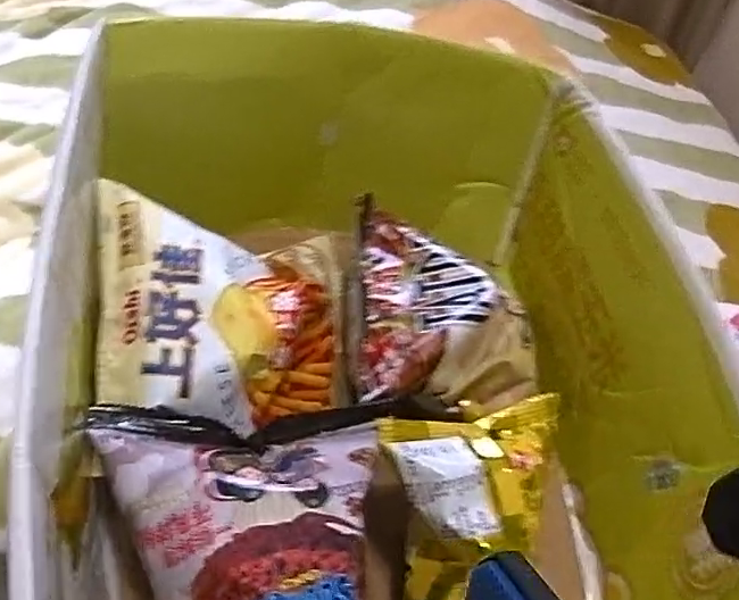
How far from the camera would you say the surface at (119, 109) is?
0.294 m

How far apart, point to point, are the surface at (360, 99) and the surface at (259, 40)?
0.061 m

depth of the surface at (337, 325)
0.292 m

